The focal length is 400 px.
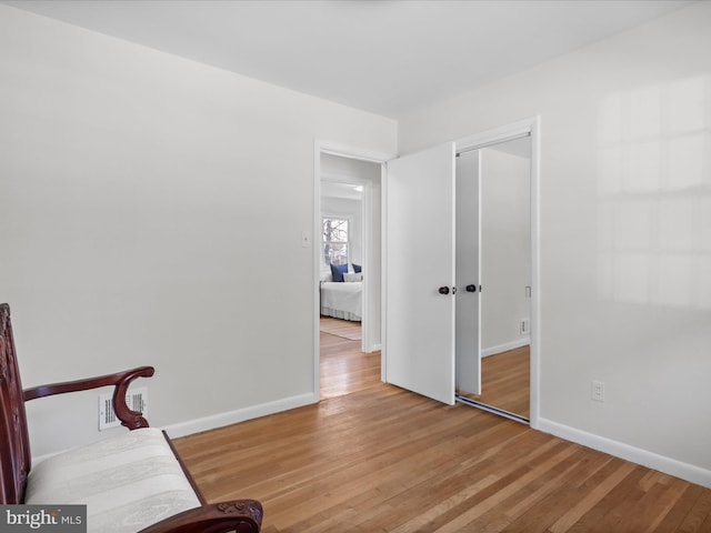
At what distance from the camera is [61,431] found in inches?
89.0

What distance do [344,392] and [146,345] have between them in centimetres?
171

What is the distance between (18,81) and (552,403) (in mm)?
3699

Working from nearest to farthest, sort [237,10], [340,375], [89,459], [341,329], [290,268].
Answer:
[89,459] < [237,10] < [290,268] < [340,375] < [341,329]

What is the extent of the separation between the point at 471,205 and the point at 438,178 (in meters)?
0.41

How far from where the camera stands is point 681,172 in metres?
2.13

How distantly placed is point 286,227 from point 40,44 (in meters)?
1.75

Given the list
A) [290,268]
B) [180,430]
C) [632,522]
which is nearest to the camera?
[632,522]

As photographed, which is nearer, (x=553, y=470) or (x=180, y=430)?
(x=553, y=470)

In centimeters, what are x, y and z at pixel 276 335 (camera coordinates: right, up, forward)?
(-61, -53, 307)

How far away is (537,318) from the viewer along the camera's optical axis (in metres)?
2.74

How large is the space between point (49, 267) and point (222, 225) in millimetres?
1007

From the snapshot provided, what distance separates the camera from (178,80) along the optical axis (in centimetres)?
263

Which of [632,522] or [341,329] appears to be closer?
[632,522]

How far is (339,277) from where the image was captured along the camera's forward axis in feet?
28.0

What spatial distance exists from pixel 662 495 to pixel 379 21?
2.86m

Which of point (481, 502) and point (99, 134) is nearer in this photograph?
point (481, 502)

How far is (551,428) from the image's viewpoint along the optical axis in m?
2.68

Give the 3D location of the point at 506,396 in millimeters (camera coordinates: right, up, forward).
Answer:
(1270, -1101, 3375)

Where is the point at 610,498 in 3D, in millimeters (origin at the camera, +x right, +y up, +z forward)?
(1252, -1137, 1965)

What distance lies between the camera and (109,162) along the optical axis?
7.83 feet

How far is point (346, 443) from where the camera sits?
257 centimetres

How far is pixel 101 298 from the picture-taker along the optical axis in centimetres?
237
